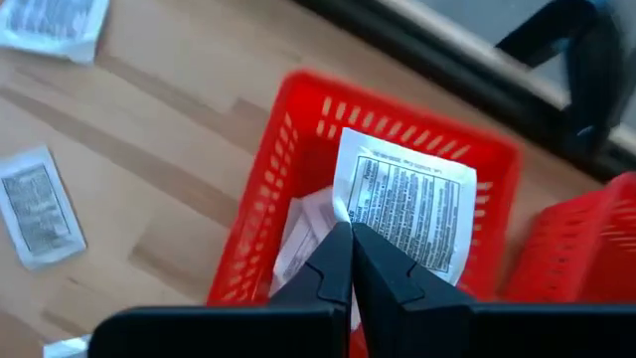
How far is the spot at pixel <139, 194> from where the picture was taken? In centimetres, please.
18.4 cm
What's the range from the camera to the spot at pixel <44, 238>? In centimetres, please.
17.7 cm
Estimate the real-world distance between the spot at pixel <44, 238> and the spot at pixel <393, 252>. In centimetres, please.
19.8 cm
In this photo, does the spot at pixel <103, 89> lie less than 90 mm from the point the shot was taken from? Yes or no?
no
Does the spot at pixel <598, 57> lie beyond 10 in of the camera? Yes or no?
no
